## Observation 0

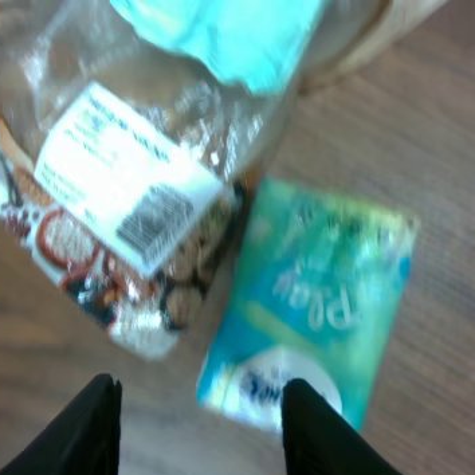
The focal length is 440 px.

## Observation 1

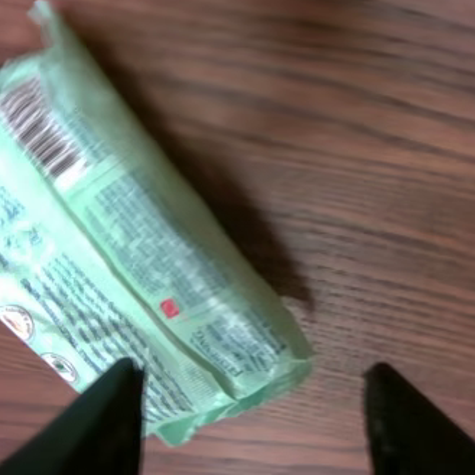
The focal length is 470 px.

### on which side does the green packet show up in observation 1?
Left

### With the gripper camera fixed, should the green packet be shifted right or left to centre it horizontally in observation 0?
Left

